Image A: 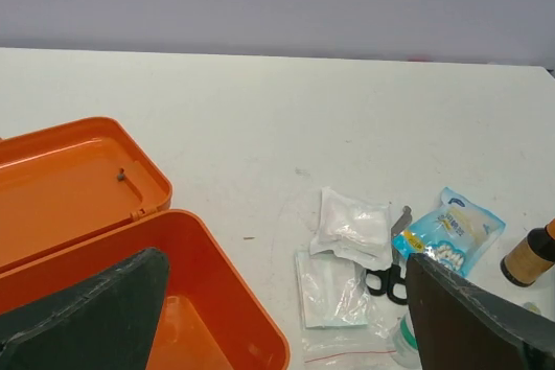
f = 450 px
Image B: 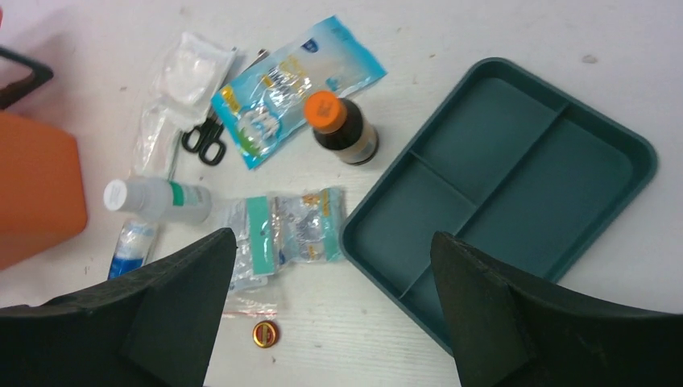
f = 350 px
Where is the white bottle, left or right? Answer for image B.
left
